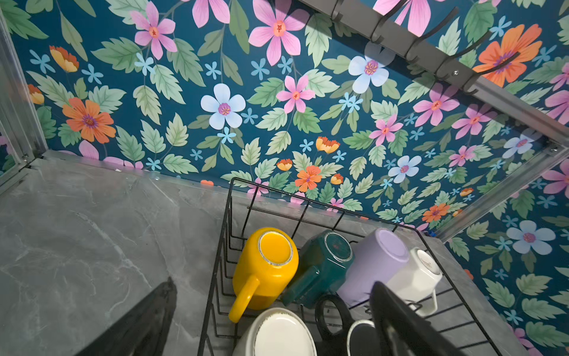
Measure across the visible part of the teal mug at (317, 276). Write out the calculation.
Physical span ~ 12.3 cm
Endpoints: (305, 306), (335, 232)
Span in pixels = sqrt((335 - 305)**2 + (306 - 232)**2) = 80 px
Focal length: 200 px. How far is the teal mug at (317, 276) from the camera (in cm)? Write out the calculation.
Distance from the camera = focal length * physical span / span in pixels = 200 * 12.3 / 80 = 30.8 cm
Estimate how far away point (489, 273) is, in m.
0.62
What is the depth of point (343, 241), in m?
0.31
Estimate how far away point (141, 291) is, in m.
0.29
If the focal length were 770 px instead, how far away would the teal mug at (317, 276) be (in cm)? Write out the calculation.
Distance from the camera = focal length * physical span / span in pixels = 770 * 12.3 / 80 = 118.4 cm
